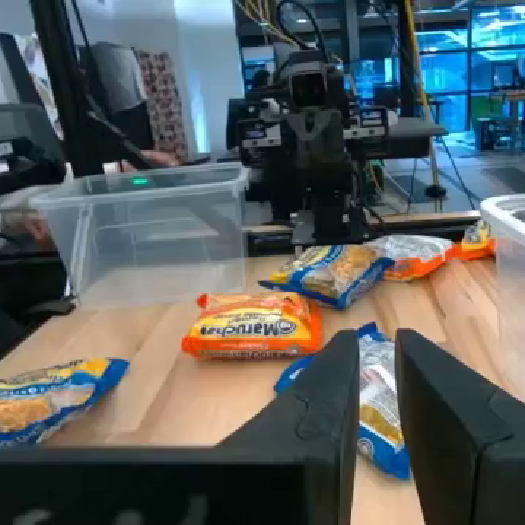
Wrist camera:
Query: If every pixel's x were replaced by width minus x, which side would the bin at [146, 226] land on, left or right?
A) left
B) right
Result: B) right
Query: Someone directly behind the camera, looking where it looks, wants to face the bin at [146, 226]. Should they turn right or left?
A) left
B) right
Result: A) left
